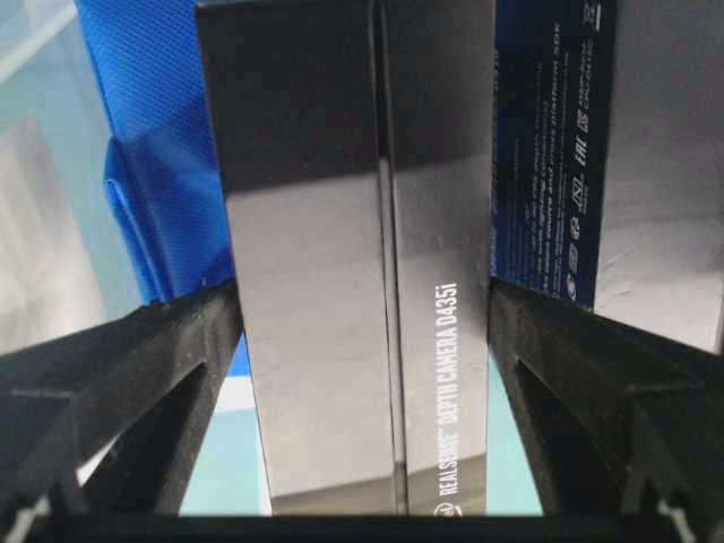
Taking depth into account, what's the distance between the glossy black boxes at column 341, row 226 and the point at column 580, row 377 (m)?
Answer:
Roughly 0.056 m
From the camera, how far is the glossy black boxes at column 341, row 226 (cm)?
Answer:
Roughly 14.3 cm
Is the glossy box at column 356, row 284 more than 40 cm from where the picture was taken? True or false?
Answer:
False
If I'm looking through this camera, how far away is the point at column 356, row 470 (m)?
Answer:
Roughly 0.167 m
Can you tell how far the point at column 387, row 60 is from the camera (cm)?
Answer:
Roughly 13.1 cm
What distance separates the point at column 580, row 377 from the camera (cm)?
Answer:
Roughly 10.8 cm
